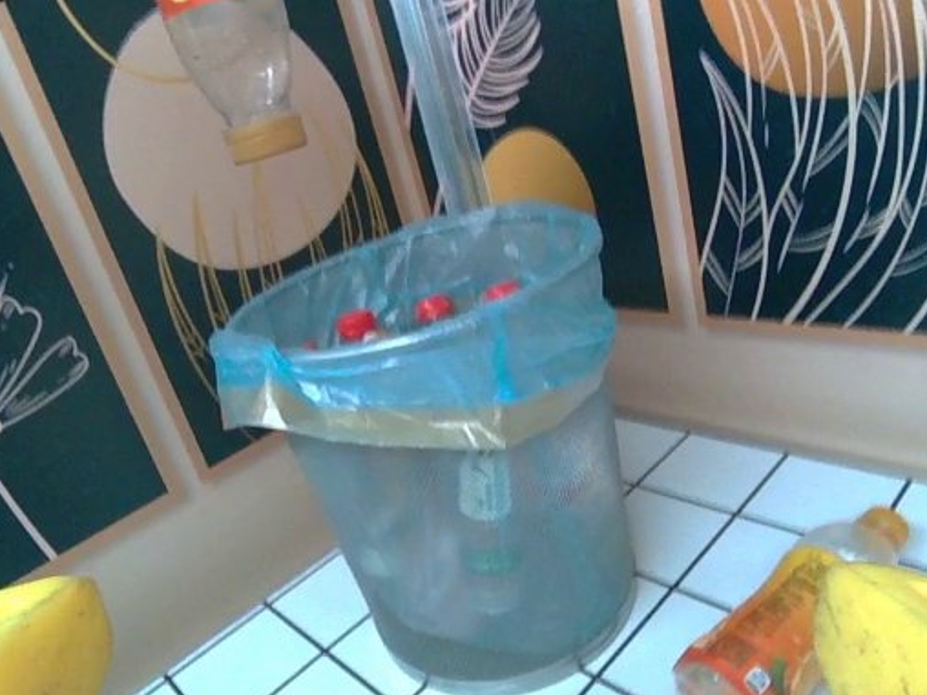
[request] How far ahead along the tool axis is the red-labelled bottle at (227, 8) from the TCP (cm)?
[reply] 28.8 cm
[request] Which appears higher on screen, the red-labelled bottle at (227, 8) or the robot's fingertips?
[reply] the red-labelled bottle at (227, 8)
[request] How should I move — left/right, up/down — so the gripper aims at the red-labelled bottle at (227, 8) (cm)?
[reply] 9.9 cm left, 6.4 cm up
